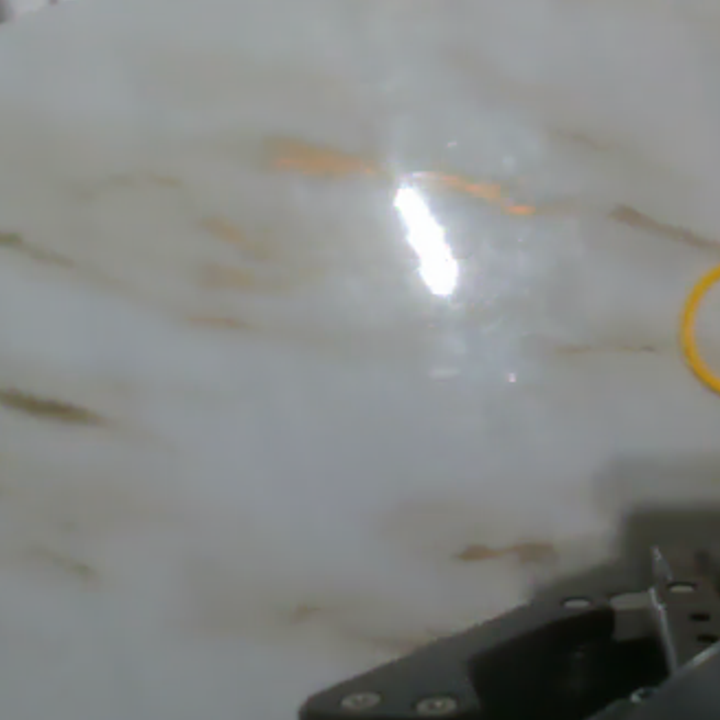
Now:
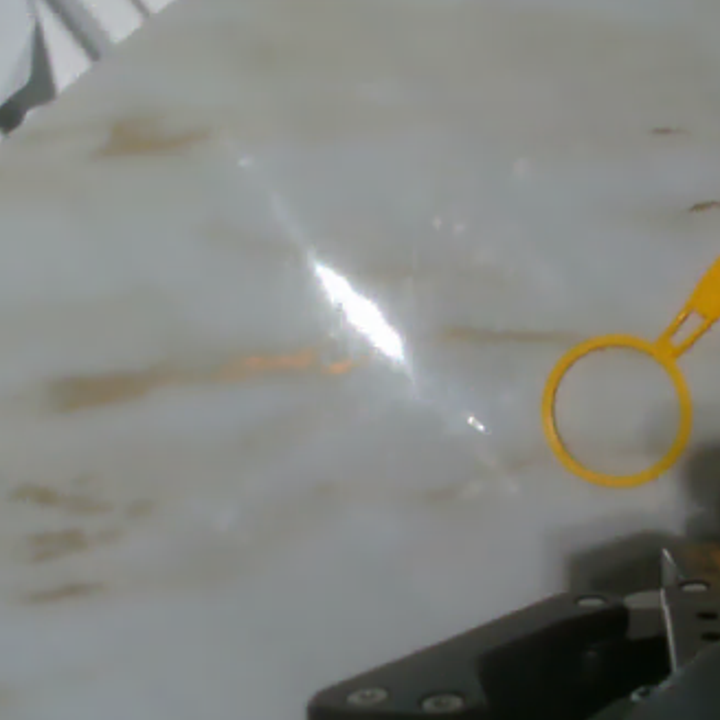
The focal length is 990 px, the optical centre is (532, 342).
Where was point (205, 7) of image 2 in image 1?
out of view
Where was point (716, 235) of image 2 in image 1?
out of view
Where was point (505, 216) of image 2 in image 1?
[709, 125]
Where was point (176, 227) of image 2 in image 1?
[415, 38]
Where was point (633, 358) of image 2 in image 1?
out of view
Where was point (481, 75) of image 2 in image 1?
out of view
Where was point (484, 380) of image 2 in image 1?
[641, 265]
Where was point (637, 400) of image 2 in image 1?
out of view
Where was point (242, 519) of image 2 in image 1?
[391, 315]
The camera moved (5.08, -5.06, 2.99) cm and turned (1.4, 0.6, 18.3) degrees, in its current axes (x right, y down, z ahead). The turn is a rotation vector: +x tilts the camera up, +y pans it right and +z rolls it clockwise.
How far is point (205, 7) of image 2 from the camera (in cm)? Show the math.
In image 1: out of view, so can't triangulate
Depth by eye ≈ 39.7 cm
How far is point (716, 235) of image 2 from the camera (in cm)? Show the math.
In image 1: out of view, so can't triangulate
Depth by eye ≈ 39.9 cm
